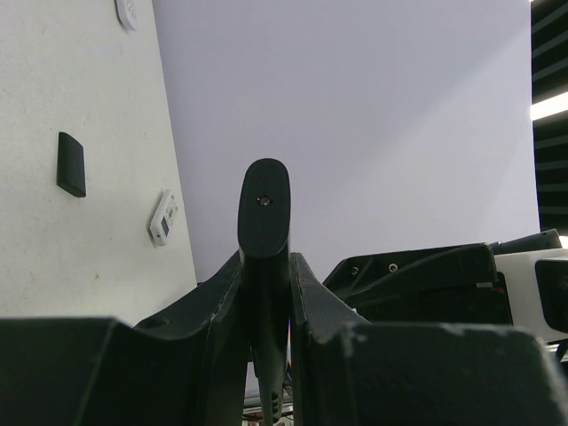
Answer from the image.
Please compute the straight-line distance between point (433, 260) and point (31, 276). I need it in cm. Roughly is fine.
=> 32 cm.
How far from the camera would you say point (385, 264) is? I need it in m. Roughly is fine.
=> 0.24 m.
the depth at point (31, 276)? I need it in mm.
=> 295 mm.
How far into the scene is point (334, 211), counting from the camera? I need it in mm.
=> 853 mm.
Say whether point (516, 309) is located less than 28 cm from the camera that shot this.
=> Yes.
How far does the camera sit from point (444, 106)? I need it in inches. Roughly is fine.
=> 34 in.
